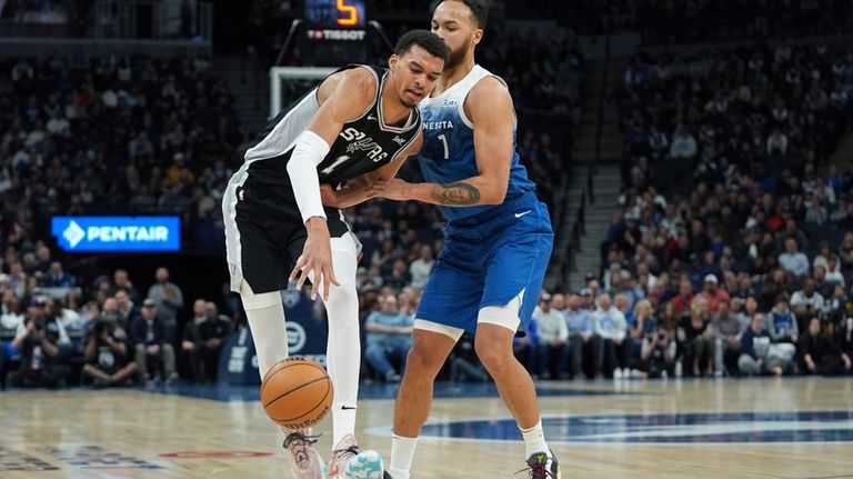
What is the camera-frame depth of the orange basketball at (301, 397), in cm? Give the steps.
Opposite edges: (260, 392), (333, 392)
Real size across the line of sight ≈ 29.3 cm
Apparent size = 333 - 260 = 73 px
Focal length ≈ 1360 px
Distance from the camera = focal length × real size / apparent size = 1360 × 29.3 / 73 = 545.9 cm
